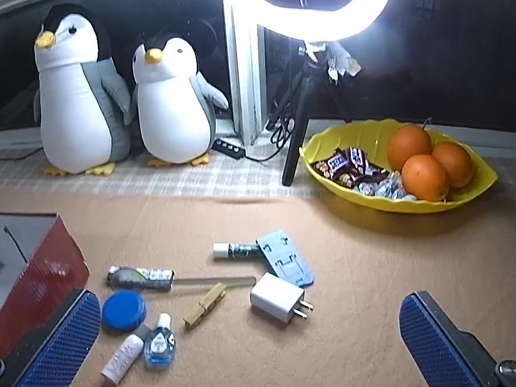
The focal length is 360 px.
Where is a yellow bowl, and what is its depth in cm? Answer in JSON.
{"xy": [370, 136], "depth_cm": 56.9}
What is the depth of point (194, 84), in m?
0.53
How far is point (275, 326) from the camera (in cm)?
34.8
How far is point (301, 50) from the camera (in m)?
0.46
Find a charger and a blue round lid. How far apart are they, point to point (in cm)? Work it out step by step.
Charger: pixel (281, 299), depth: about 34.8 cm
Blue round lid: pixel (124, 310), depth: about 35.5 cm
Difference in the image plane: about 16.9 cm
Depth difference = 35.5 - 34.8 = 0.7 cm
Straight-line distance = sqrt(difference in the image plane^2 + depth difference^2) = sqrt(16.9^2 + 0.7^2) = 16.9 cm
